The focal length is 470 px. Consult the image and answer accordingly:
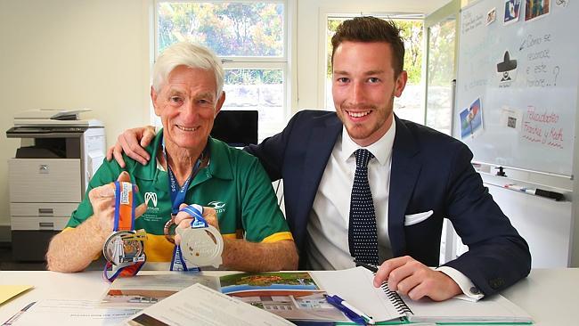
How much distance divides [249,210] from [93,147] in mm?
2921

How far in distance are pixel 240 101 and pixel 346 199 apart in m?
3.18

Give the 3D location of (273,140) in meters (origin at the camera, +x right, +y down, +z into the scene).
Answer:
(-0.06, -0.09, 1.79)

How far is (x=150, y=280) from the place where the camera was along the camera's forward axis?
108 cm

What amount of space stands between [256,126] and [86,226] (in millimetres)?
2892

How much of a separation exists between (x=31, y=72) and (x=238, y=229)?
3633mm

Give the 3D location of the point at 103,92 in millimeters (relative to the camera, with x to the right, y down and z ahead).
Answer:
(-1706, -651, 4297)

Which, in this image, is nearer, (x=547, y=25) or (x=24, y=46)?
(x=547, y=25)

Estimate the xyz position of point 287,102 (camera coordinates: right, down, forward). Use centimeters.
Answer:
(-2, -59, 456)

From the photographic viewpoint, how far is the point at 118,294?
0.97 metres

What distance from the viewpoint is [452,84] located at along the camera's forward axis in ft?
10.4

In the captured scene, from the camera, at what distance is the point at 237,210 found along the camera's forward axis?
1496 millimetres

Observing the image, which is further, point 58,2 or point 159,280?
point 58,2

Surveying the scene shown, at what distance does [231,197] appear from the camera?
149 cm

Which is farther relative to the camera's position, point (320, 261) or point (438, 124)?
point (438, 124)

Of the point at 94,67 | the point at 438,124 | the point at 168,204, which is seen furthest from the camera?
the point at 94,67

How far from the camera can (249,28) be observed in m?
4.48

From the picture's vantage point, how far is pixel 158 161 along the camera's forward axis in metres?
1.47

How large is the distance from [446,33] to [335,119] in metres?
2.15

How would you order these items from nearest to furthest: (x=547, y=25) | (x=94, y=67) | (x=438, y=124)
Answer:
(x=547, y=25) → (x=438, y=124) → (x=94, y=67)

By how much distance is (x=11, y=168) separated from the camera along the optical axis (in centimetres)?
373

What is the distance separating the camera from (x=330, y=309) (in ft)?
3.08

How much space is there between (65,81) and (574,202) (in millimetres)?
4083
